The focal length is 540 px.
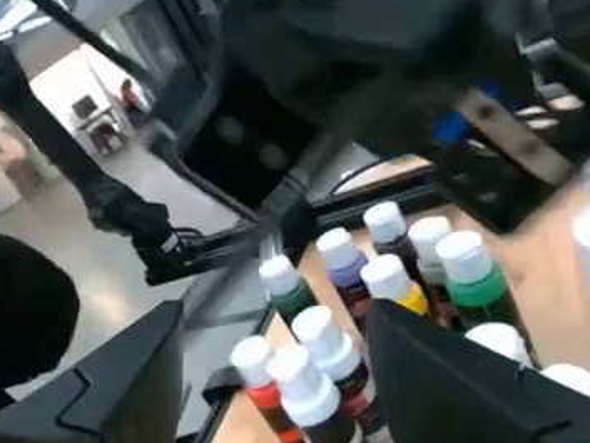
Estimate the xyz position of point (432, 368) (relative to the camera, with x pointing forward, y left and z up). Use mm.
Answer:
(82, -20, -22)

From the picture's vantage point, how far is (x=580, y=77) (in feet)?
0.587

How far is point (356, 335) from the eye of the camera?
0.478m

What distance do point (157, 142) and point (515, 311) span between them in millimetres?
255

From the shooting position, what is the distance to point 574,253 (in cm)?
44.1

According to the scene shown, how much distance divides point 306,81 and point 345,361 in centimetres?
22.7

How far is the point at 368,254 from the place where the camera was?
585 millimetres

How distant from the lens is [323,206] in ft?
2.277

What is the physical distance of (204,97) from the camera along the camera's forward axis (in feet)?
0.610

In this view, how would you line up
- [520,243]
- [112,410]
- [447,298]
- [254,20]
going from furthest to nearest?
[520,243], [447,298], [254,20], [112,410]

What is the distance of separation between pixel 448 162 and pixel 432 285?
20.3 cm

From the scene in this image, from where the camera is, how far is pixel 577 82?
0.179 metres

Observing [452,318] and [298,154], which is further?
[452,318]

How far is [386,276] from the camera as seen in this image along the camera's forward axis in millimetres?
352

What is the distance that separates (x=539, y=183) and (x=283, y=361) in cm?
18.5

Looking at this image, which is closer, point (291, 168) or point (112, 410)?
point (112, 410)

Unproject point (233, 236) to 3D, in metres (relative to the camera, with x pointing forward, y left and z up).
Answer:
(0.769, 0.091, -0.022)

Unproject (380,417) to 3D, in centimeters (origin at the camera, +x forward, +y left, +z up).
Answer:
(35.9, -5.4, -12.7)

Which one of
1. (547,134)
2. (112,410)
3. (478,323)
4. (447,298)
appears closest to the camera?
(112,410)

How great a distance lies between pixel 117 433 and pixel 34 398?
12 mm

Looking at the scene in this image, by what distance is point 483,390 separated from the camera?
0.233ft

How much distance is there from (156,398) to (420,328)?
4.4cm

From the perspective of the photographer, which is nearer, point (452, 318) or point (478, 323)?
point (478, 323)
